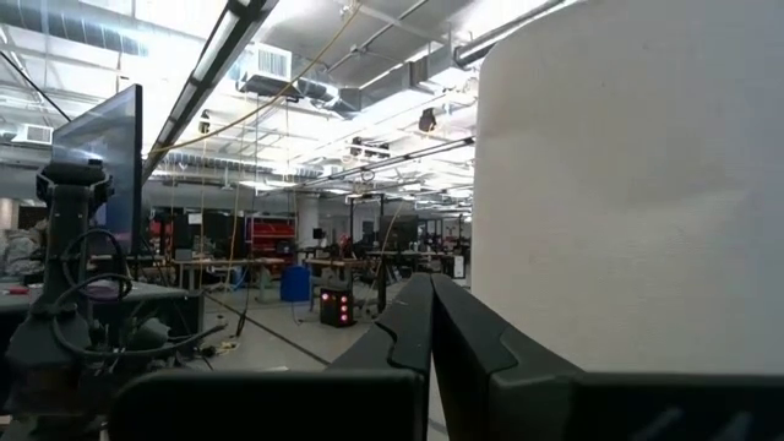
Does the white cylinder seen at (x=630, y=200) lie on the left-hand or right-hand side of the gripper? right
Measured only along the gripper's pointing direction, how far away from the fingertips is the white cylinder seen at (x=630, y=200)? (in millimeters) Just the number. 63
